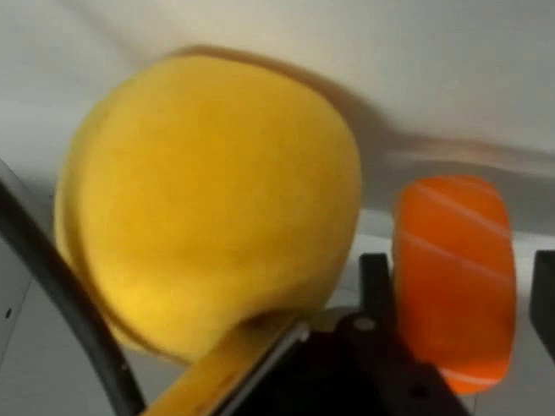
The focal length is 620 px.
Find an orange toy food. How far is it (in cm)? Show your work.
Position in the image: (452, 232)
Edges: (445, 175), (464, 393)
Apparent size = √((464 − 445)² + (393 − 175)²) = 219 px
Actual size ≈ 5.5 cm
Depth = focal length × actual size ÷ apparent size = 620 × 5.5 ÷ 219 = 15.6 cm
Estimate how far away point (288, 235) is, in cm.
12.3
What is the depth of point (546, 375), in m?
0.273
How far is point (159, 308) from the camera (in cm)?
11.8
